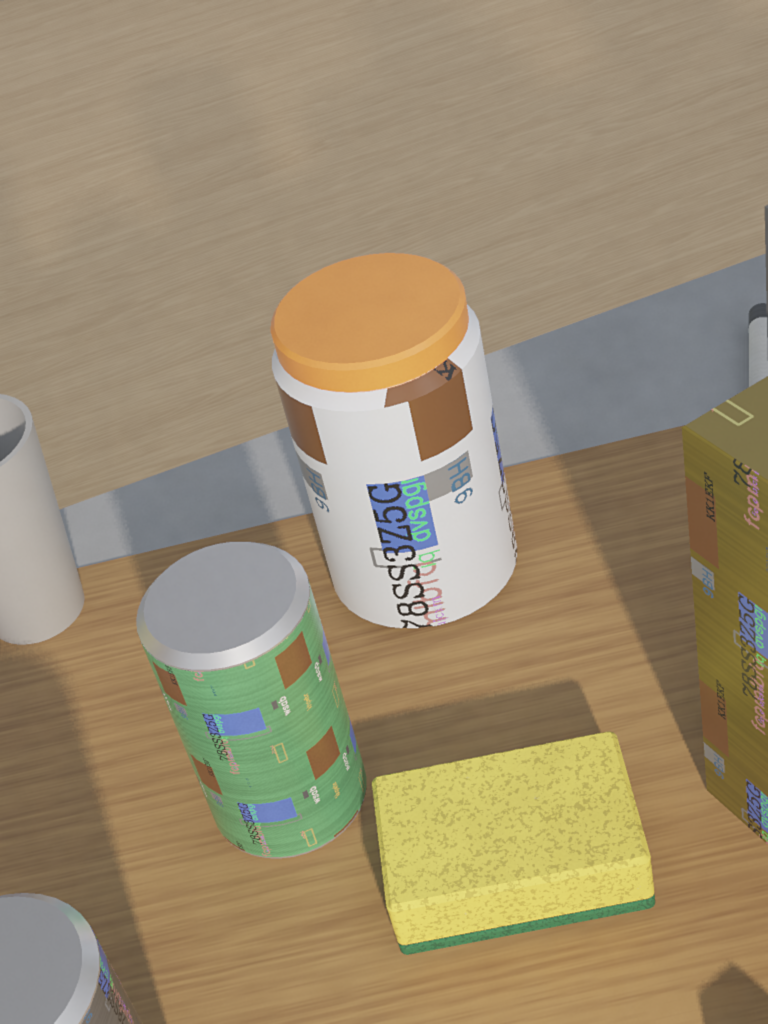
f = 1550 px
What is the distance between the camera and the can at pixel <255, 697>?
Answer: approximately 563 millimeters
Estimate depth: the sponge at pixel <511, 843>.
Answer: approximately 577 millimeters
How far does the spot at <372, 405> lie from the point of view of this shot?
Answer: approximately 622 millimeters
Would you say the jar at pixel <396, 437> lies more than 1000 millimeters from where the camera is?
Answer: no
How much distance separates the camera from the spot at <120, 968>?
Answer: approximately 605 millimeters
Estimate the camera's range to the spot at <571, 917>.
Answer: approximately 580 millimeters
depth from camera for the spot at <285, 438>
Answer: approximately 840 millimeters
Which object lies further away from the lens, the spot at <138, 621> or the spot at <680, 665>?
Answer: the spot at <680, 665>
